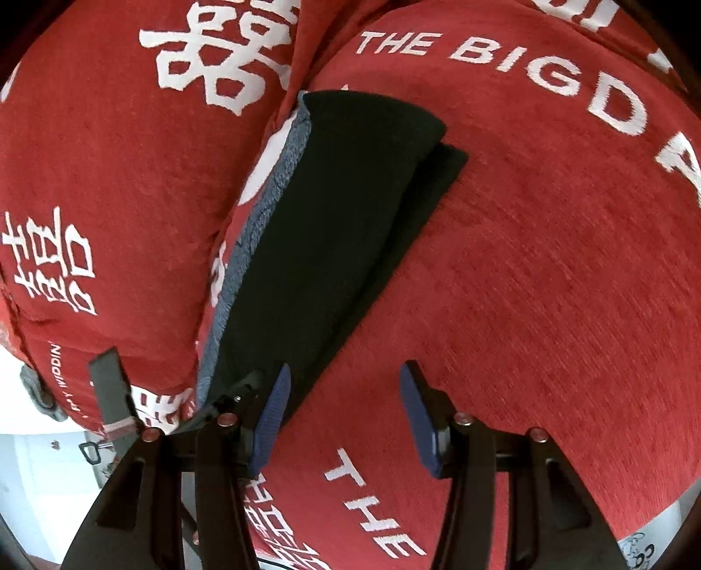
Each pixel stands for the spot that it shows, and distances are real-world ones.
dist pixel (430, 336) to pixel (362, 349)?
4.8 centimetres
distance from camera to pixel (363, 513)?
16.7 centimetres
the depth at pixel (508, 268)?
10.2 centimetres
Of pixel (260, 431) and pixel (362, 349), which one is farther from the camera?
pixel (362, 349)
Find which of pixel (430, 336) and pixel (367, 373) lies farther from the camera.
pixel (367, 373)
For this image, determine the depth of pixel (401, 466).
14.5 centimetres
